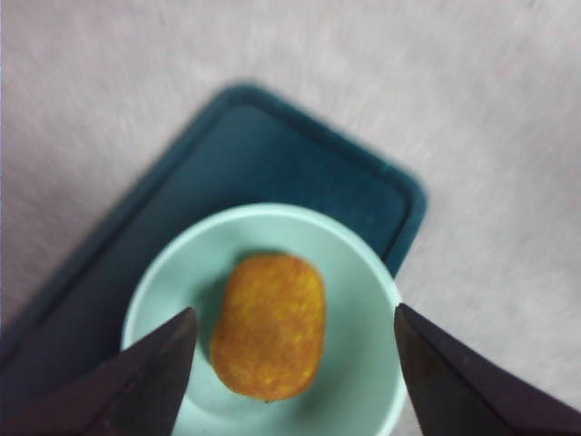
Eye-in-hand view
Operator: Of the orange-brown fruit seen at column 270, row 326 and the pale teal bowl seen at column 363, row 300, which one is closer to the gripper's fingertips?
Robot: orange-brown fruit
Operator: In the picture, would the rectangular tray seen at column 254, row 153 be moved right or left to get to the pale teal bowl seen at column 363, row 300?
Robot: right
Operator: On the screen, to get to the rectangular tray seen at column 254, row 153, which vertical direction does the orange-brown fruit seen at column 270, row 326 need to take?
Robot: up
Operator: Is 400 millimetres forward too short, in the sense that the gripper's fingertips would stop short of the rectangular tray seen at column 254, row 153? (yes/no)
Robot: No
